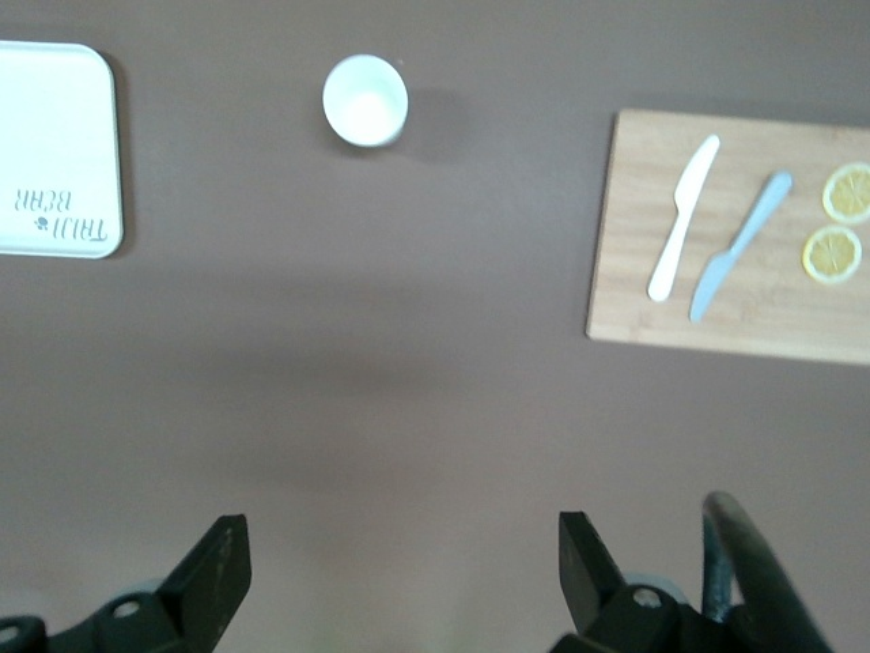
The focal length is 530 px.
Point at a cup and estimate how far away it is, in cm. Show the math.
Location: (363, 89)
Edge pixels: (322, 100), (407, 100)
Apparent span = 407 − 322 = 85 px
Physical span ≈ 7.8 cm
Distance from the camera = focal length × physical span / apparent span = 530 × 7.8 / 85 = 48.6 cm
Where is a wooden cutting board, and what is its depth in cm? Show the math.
Location: (768, 309)
Edge pixels: (727, 351), (747, 120)
Apparent span = √((747 − 727)² + (351 − 120)²) = 232 px
Physical span ≈ 23.8 cm
Distance from the camera = focal length × physical span / apparent span = 530 × 23.8 / 232 = 54.4 cm
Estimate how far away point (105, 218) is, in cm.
58.0
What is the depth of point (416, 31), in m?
0.54
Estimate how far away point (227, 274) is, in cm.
58.8
